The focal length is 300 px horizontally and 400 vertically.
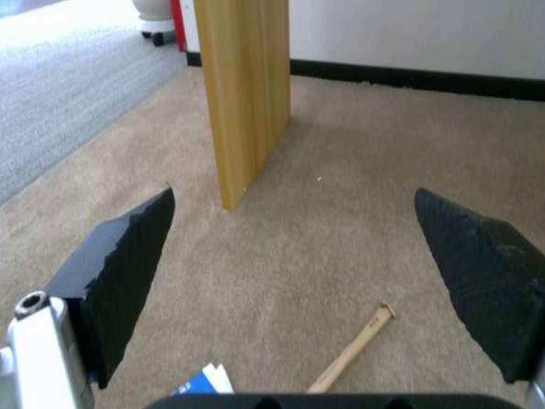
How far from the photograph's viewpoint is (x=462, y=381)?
40.6 centimetres

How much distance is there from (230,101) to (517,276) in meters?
0.556

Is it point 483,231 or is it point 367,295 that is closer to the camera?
point 483,231

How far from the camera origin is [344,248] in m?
0.576

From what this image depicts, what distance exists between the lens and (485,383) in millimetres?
403

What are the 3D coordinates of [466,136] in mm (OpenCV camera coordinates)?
(525, -139, 792)

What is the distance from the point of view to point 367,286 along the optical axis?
20.33 inches

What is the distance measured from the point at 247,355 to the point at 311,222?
258mm

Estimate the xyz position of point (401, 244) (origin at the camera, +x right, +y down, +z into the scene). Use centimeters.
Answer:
(24.9, 5.7, 57.1)

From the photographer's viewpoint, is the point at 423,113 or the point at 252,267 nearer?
the point at 252,267

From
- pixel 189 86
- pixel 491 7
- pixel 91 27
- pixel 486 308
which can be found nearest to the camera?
pixel 486 308

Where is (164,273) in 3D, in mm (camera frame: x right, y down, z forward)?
(-208, 100, 568)

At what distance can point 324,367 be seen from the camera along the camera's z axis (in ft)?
1.423

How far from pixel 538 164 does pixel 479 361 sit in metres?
0.492

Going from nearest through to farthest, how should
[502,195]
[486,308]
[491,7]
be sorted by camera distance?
[486,308]
[502,195]
[491,7]

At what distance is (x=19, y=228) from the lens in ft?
2.243

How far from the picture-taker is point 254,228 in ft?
2.074

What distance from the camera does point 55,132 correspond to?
3.281 ft

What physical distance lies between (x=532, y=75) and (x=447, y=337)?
789 millimetres

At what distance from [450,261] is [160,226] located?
10.4cm

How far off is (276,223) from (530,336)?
0.564 metres

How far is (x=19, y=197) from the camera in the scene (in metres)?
0.768
